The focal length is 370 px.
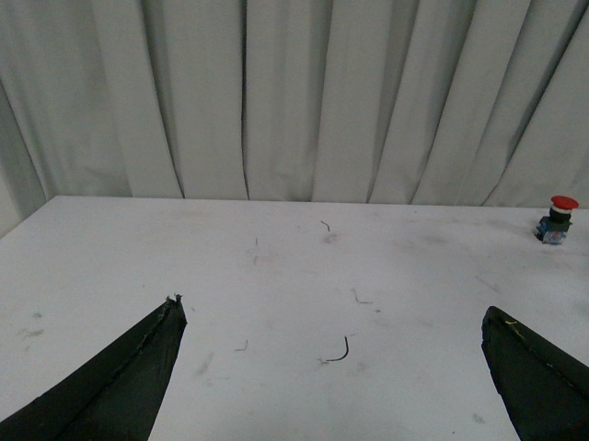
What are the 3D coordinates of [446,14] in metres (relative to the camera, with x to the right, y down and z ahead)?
(0.216, -0.302, 0.517)

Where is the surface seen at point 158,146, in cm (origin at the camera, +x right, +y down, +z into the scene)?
(-23.1, -13.5, 61.9)

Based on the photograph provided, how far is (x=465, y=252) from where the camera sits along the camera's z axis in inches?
22.86

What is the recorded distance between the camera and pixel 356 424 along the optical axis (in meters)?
0.333

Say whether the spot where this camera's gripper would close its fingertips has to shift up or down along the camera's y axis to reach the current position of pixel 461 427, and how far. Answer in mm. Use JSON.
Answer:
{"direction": "down", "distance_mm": 164}

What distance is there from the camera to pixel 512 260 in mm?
566

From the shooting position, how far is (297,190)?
68.7 cm

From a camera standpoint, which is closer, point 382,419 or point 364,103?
point 382,419

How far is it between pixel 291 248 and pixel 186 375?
0.255 m

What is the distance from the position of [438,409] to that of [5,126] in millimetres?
714

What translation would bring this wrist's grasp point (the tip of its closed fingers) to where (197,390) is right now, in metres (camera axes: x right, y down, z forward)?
(-0.104, 0.139, 0.254)

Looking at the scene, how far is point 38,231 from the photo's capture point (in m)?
0.588

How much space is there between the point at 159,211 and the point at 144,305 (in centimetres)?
23.9

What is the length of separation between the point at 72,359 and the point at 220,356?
0.505 feet

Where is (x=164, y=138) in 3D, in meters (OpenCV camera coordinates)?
(-0.219, -0.147, 0.612)

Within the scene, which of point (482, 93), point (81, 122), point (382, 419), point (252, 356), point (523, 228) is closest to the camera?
point (382, 419)

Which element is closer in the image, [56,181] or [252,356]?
[252,356]

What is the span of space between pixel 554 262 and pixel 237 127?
544 millimetres

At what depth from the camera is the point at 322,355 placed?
1.311 feet

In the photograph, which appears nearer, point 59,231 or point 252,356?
point 252,356

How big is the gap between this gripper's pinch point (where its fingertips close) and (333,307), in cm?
37.4

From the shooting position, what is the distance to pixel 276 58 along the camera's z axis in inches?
21.42

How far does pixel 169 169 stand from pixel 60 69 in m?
0.216

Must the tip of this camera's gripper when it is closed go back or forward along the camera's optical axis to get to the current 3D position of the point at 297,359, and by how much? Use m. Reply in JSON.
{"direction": "forward", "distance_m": 0.291}

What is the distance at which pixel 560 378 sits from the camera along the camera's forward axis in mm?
74

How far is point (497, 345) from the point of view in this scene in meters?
0.093

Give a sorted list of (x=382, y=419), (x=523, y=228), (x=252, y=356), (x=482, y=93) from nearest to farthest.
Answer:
(x=382, y=419) < (x=252, y=356) < (x=482, y=93) < (x=523, y=228)
